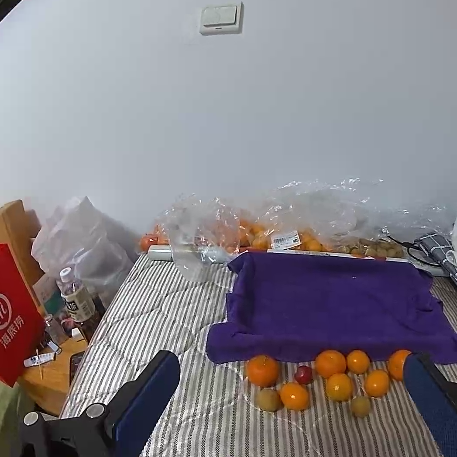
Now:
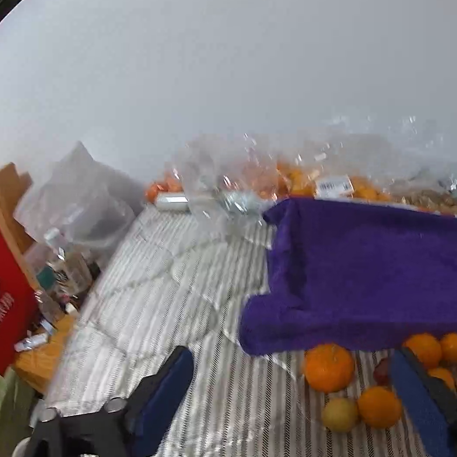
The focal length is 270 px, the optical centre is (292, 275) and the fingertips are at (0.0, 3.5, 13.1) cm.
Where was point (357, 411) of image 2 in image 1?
[279, 398]
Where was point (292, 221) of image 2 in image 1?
[248, 270]
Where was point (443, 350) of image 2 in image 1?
[347, 363]
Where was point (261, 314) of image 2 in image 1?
[220, 335]
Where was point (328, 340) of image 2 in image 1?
[264, 353]
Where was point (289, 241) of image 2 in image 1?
[244, 285]
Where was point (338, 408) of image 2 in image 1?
[265, 394]
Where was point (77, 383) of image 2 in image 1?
[91, 390]
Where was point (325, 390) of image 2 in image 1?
[260, 385]
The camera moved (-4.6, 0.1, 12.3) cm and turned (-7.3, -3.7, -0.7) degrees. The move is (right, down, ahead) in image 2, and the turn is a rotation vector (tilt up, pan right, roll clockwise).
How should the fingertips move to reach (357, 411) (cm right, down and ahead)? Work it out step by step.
In image 1: (279, 398)
Lens distortion: too large to triangulate
Depth by eye ≈ 17.5 cm
Right of the camera ≈ 4.8 cm
Down from the camera ≈ 10.0 cm
Offset = (right, down, depth) - fingertips = (4.8, 10.0, 17.5) - (0.0, 3.5, 13.1) = (4.8, 6.5, 4.4) cm
Would closing now pinch that exact spot? no
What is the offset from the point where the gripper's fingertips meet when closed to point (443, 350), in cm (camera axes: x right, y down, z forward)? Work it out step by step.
In image 1: (347, 363)
Lens distortion: too large to triangulate
Depth by eye ≈ 21.2 cm
Right of the camera ≈ 13.8 cm
Down from the camera ≈ 6.8 cm
Offset = (right, down, depth) - fingertips = (13.8, 6.8, 21.2) - (0.0, 3.5, 13.1) = (13.8, 3.3, 8.1) cm
Would closing now pinch that exact spot? no
